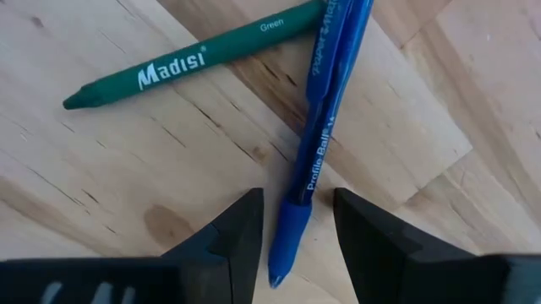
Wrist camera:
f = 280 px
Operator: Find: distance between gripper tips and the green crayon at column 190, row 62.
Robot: 6 centimetres
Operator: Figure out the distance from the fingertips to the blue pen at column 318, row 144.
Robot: 3 centimetres
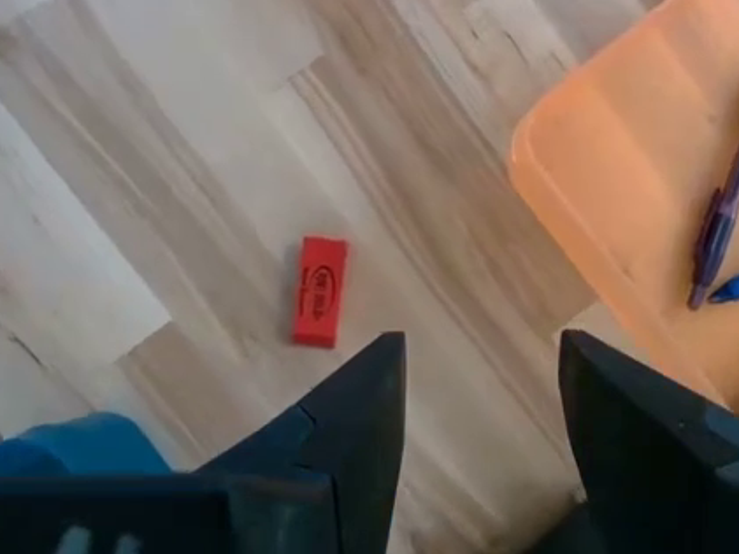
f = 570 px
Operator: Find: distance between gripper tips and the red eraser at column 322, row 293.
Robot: 16 centimetres
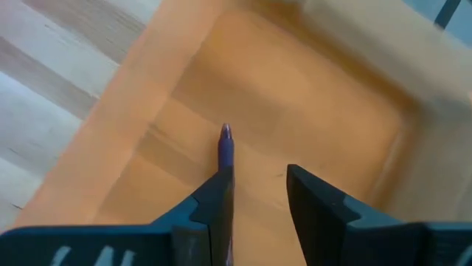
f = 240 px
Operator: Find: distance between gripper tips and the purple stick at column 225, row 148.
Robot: 6 centimetres
